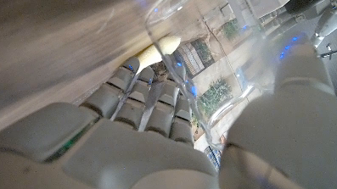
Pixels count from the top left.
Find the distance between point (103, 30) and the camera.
9.6 centimetres
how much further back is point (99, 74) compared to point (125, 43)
7.2 centimetres
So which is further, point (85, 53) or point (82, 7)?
point (85, 53)
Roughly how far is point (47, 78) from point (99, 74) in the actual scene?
12.8 centimetres
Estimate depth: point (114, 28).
10.3 centimetres
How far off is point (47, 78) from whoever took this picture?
10.7 centimetres
